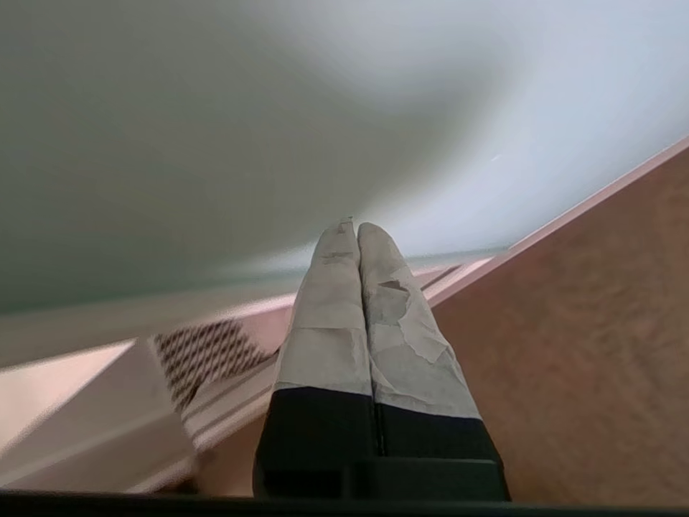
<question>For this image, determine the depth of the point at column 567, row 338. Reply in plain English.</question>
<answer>About 772 millimetres.</answer>
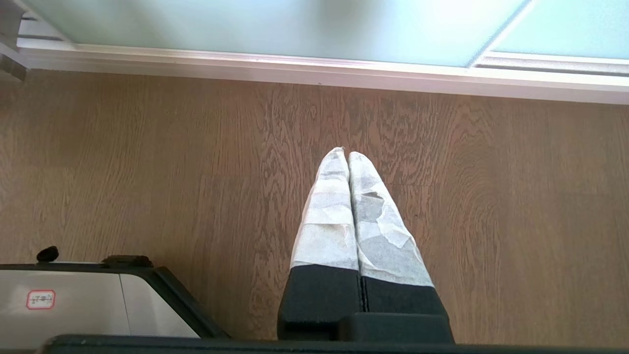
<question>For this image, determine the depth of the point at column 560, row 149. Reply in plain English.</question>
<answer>About 754 millimetres.</answer>
